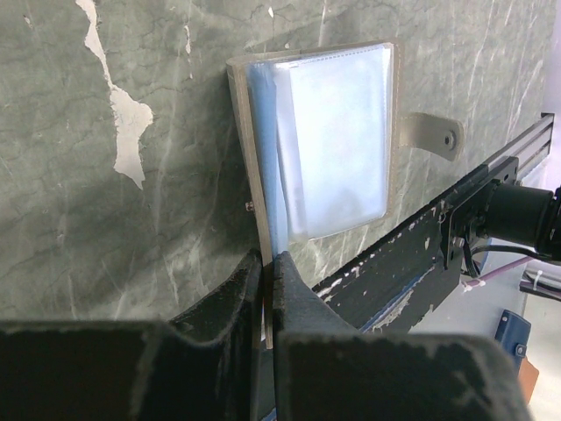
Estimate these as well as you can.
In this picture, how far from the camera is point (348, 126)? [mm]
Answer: 153 millimeters
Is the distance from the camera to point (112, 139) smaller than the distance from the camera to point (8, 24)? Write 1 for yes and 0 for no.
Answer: 0
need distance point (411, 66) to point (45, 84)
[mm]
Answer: 238 millimeters
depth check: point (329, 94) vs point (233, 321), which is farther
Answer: point (329, 94)
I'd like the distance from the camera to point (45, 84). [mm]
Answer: 125 millimeters
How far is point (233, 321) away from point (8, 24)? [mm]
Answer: 114 millimeters
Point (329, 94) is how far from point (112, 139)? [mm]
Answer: 83 millimeters
